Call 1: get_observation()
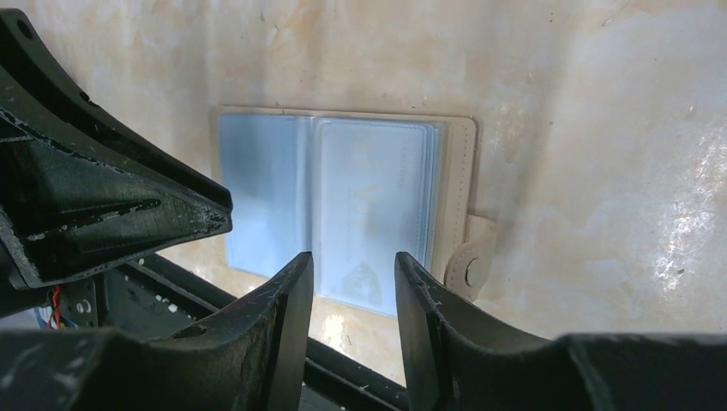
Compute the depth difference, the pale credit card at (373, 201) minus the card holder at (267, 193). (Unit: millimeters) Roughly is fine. roughly -30 millimetres
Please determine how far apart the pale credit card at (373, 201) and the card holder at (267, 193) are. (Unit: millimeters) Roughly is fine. roughly 67 millimetres
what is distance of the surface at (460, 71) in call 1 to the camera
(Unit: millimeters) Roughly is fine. roughly 154 millimetres
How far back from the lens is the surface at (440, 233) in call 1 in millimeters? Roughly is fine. roughly 173 millimetres
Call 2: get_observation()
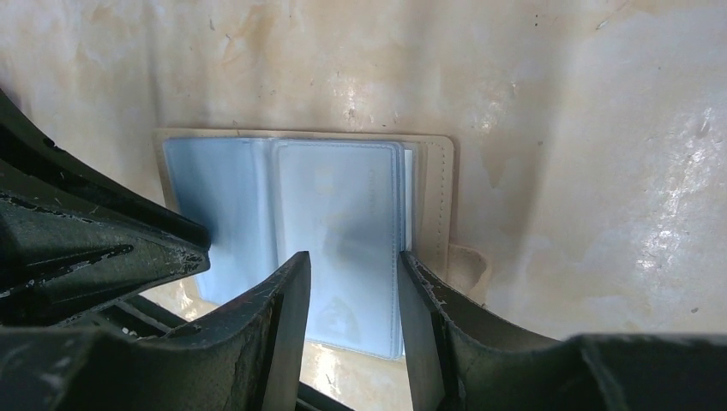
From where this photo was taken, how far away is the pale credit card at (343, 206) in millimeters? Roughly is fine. roughly 158 millimetres
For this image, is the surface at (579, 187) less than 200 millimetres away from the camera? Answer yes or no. yes
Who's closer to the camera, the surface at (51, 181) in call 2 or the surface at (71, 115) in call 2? the surface at (51, 181) in call 2
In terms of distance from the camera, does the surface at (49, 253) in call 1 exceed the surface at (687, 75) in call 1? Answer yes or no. yes
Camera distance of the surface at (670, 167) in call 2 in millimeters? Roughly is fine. roughly 109 millimetres
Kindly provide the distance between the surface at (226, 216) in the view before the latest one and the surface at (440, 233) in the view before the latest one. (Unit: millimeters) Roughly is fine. roughly 104 millimetres
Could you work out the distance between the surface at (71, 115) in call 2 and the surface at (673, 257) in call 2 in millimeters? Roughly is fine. roughly 330 millimetres
